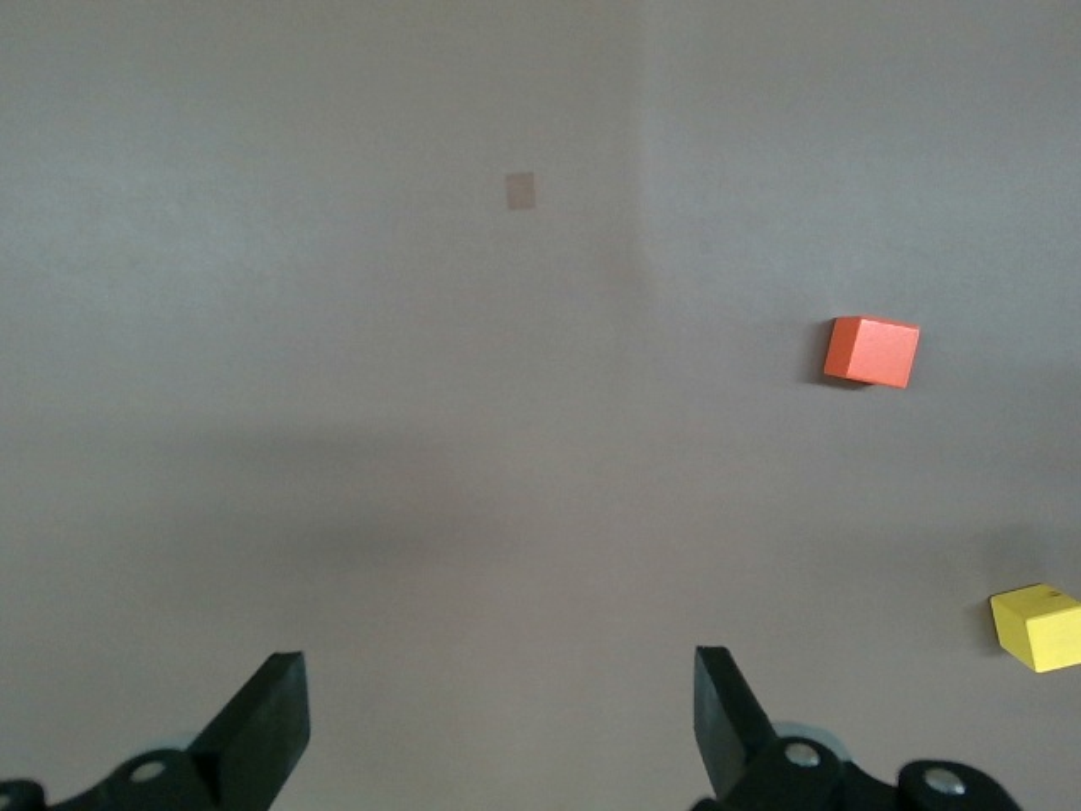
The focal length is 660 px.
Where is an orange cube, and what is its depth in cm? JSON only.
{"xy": [872, 350], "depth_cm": 50.4}
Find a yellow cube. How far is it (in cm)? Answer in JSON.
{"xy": [1037, 617], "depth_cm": 52.8}
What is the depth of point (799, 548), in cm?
57.5
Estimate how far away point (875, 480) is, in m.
0.565
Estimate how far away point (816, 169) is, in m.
0.532
